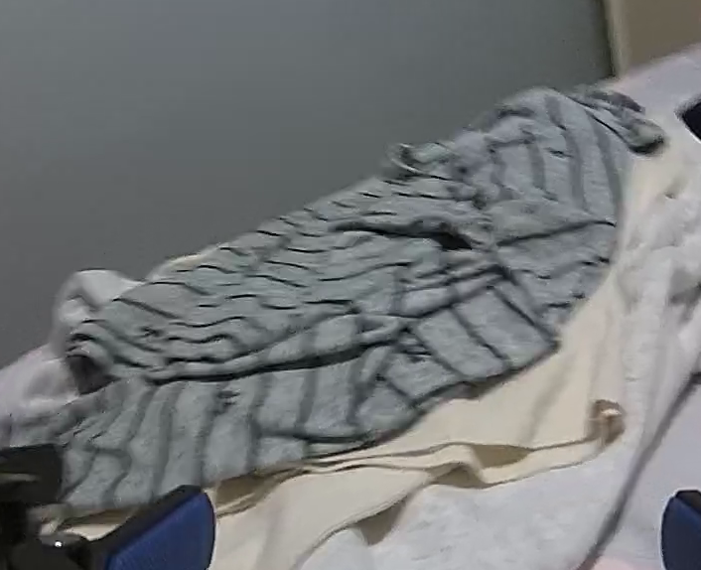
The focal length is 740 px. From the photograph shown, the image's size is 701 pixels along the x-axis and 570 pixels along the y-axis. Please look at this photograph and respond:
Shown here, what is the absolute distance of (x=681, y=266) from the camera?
0.342m

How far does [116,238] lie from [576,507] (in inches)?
49.49

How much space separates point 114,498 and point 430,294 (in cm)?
17.4

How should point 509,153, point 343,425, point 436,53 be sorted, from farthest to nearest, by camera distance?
point 436,53 > point 509,153 > point 343,425

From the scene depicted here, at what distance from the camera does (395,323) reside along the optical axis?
1.086ft

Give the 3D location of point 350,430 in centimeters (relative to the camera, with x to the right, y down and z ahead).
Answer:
(0.0, 5.8, 29.4)

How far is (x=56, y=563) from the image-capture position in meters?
0.081

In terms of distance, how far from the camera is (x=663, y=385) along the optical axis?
0.980 feet

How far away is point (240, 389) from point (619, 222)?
22.0cm

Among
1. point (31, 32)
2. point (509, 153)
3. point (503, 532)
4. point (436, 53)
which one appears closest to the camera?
point (503, 532)

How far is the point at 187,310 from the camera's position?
444 mm

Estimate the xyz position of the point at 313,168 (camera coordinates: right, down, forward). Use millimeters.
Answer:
(-82, -250, 1576)

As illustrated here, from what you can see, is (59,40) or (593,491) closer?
(593,491)

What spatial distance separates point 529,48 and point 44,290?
131.5cm

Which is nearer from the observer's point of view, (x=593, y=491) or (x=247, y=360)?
(x=593, y=491)

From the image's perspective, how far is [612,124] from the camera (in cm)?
47.1

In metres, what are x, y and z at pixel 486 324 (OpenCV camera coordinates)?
(0.061, 0.018, 0.332)

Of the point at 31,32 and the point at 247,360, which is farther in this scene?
the point at 31,32

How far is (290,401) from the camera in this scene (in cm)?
31.9

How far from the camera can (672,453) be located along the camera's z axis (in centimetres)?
29.2

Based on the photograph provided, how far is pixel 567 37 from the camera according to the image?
1886 mm

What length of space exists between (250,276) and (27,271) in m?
0.998

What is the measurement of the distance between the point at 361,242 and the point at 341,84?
120.8 centimetres
